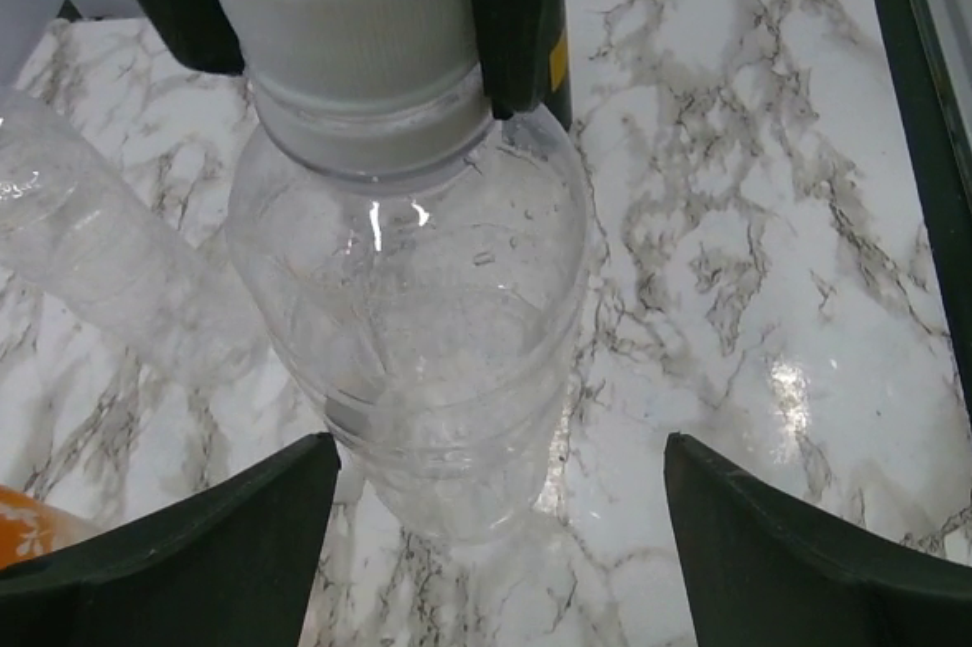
Okay, so there's the small round whitish cap at (350, 43). Is the bottle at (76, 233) closer to the camera than that, or farther?
Answer: farther
In the picture, is the bottle further left or further right than the small round whitish cap at (350, 43)?
Answer: left
